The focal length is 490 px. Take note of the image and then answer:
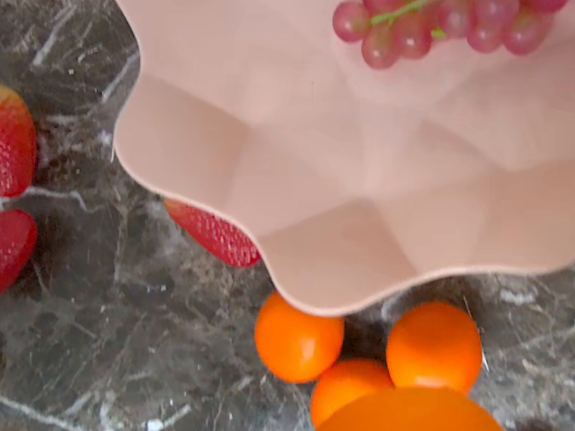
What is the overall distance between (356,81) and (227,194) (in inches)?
3.30

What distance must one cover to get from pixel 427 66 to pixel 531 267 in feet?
0.376

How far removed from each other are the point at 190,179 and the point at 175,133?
0.022 m

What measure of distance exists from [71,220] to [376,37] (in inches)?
8.07

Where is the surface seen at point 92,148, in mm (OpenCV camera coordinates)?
(-106, -37, 317)

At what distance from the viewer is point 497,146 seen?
200 mm

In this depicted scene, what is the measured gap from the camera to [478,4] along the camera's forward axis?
186 millimetres

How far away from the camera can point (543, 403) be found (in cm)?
20.6

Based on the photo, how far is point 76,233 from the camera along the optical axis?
32.0cm

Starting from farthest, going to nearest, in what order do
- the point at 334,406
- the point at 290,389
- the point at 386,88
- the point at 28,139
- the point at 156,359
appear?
the point at 28,139
the point at 156,359
the point at 290,389
the point at 386,88
the point at 334,406

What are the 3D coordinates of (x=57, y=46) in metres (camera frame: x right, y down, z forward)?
(-0.130, -0.094, 0.331)

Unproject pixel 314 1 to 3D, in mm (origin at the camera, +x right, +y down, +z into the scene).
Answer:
(16, -102, 251)

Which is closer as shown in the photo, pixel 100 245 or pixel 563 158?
pixel 563 158

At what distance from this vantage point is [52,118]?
1.082ft

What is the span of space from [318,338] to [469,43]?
14.1 centimetres

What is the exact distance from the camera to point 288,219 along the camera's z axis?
218mm

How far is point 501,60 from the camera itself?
21.0cm

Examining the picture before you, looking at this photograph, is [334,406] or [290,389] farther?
[290,389]

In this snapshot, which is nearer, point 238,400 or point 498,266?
point 498,266

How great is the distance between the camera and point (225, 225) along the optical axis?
25.0cm

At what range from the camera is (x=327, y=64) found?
24.9cm

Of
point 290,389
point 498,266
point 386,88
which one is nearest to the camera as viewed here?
point 498,266

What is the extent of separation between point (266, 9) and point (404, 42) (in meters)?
0.076
